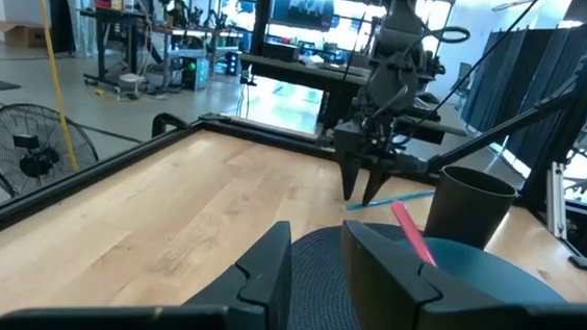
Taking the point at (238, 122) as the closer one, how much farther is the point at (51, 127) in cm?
Roughly 73.7 cm.
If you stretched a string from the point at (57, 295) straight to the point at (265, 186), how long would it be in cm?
The distance is about 34.1 cm.
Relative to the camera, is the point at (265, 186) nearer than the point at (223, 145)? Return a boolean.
true
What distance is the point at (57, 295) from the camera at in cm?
29.4 cm from the camera.
